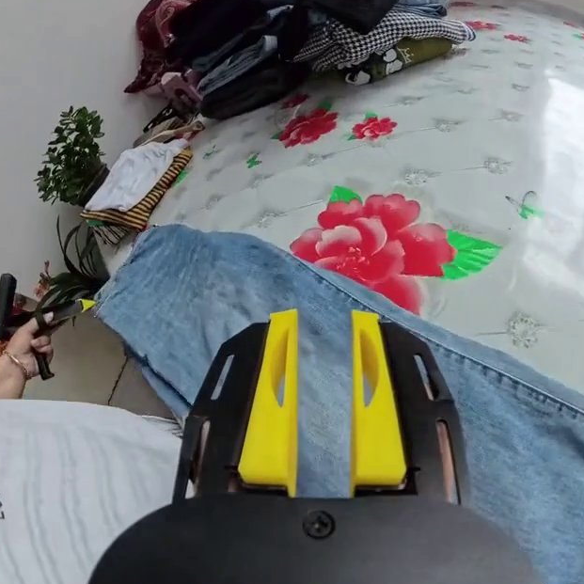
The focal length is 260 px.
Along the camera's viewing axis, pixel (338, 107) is 0.450 meters out.
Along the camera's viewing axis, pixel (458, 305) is 0.206 meters out.
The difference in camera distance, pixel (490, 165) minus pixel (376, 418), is 0.182 meters.
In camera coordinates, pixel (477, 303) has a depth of 0.199 meters.
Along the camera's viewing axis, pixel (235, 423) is 0.069 meters out.
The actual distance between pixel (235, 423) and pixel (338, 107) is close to 0.563 meters.
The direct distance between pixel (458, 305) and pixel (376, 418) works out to 0.189 meters.
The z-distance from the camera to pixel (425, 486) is 0.047 meters.
